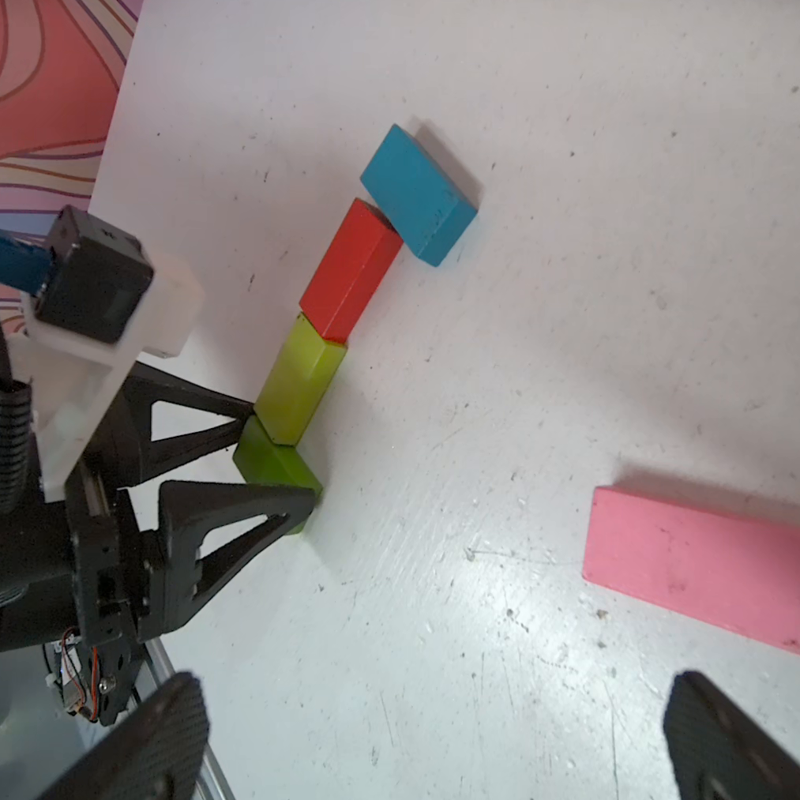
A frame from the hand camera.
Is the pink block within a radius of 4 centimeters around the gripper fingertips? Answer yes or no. no
